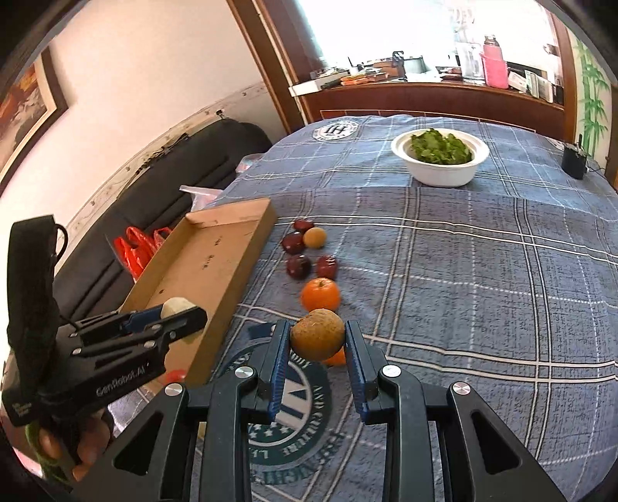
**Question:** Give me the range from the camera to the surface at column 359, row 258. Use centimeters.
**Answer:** 25.7 centimeters from the camera.

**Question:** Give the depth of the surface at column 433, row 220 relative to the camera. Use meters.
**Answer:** Estimated at 0.257 meters.

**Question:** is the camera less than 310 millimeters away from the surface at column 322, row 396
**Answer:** Yes

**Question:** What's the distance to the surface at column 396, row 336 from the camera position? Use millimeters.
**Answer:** The surface at column 396, row 336 sits about 185 millimeters away.

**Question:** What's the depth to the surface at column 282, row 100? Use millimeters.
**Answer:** 1199 millimeters or so.

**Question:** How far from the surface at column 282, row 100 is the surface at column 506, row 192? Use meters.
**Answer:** Best guess: 1.399 meters.

